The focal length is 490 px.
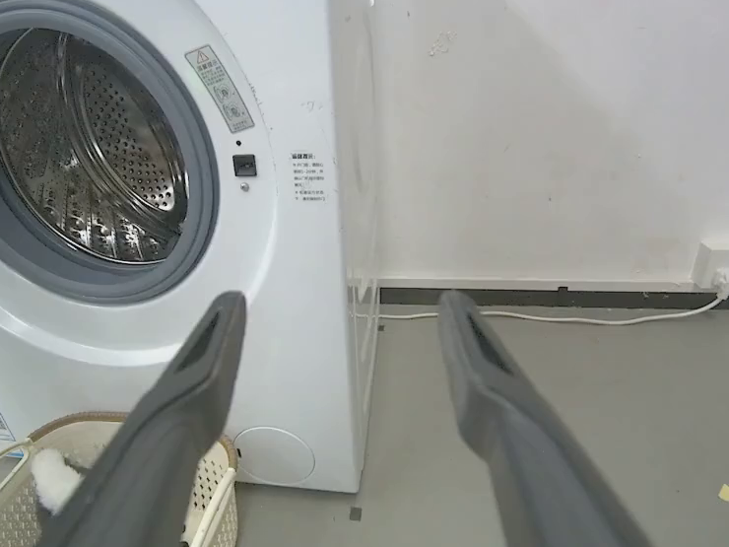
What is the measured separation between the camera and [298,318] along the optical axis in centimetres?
52.6

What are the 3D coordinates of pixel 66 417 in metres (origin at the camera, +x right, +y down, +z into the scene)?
(-0.402, 0.194, 0.617)

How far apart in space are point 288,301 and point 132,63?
27.3 centimetres

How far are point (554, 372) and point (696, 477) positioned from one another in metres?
0.266

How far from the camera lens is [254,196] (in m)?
0.485

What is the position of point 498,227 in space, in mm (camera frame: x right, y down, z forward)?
(275, -96, 1026)

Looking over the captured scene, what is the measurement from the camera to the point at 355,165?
55.6 centimetres

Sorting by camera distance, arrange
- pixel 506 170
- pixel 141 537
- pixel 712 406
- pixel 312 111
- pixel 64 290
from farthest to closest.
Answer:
pixel 506 170, pixel 712 406, pixel 64 290, pixel 312 111, pixel 141 537

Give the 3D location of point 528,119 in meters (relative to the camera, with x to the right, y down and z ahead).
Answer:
(0.302, -0.286, 0.923)

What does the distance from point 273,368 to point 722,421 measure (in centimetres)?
72.2

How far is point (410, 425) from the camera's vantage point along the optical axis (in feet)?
2.652

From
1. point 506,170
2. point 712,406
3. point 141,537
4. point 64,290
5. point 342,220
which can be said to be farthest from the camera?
point 506,170

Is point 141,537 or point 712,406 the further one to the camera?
point 712,406

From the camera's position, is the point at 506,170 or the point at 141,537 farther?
the point at 506,170

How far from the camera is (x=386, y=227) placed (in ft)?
3.452

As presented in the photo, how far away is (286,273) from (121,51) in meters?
0.258

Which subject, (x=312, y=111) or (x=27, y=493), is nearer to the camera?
(x=312, y=111)

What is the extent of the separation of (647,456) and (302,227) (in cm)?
63.3

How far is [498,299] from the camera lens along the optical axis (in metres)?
1.090

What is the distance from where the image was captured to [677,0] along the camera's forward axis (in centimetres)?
81.4

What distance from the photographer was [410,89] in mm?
919

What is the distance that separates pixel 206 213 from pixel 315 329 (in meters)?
0.171

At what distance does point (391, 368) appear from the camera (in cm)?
94.0
